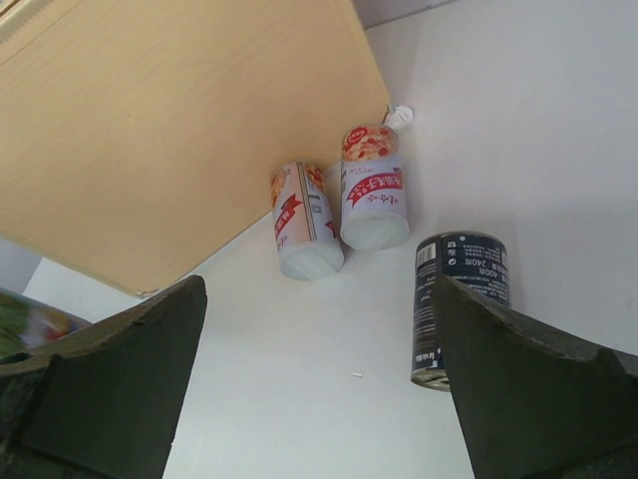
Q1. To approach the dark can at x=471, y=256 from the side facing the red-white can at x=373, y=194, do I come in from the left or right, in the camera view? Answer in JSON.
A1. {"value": "left"}

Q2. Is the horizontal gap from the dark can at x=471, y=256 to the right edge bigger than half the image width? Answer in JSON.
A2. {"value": "no"}

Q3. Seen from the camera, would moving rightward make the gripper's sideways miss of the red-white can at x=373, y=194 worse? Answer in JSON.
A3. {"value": "no"}

